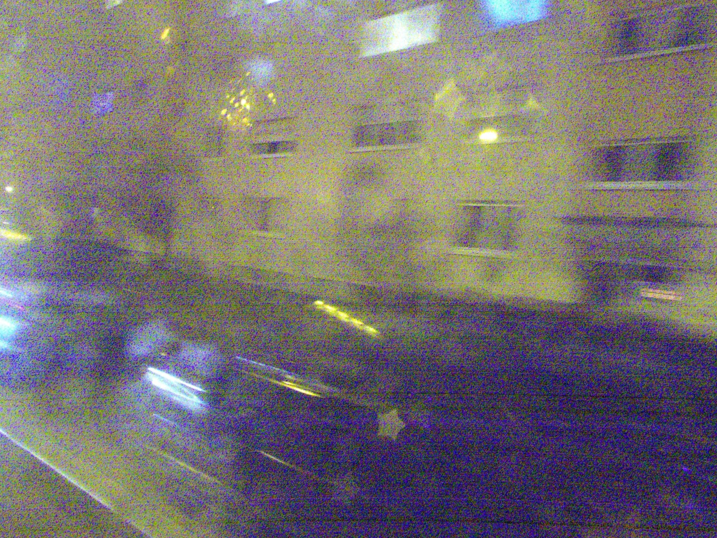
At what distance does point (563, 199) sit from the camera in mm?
10015

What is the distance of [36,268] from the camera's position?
5.75 m

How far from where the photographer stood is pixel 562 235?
29.4 feet

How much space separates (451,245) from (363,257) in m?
2.85

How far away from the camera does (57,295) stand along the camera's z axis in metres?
4.70

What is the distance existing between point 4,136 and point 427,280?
2701 cm

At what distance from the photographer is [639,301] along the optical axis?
9.52 meters

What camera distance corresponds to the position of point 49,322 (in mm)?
4637

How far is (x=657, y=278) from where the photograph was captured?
938cm

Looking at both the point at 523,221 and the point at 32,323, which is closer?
the point at 32,323

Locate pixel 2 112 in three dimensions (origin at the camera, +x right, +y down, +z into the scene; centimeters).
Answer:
(-2034, -858, 2639)

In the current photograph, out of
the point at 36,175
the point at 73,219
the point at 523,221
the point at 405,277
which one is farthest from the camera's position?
the point at 36,175

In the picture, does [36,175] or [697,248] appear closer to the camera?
[697,248]

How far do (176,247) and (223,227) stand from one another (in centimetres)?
329

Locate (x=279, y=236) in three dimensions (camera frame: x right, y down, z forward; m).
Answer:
(-2.79, -1.10, 15.82)

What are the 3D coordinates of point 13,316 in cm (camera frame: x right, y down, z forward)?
(-333, 44, 440)

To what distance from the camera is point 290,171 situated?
15.4 m

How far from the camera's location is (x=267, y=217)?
16873 mm

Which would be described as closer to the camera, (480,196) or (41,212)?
(480,196)

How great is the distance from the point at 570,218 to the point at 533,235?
863 millimetres

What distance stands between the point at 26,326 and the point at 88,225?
786 inches

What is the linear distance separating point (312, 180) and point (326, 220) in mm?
1515

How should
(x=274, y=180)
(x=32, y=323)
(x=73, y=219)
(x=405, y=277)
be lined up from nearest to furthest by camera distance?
(x=32, y=323)
(x=405, y=277)
(x=274, y=180)
(x=73, y=219)
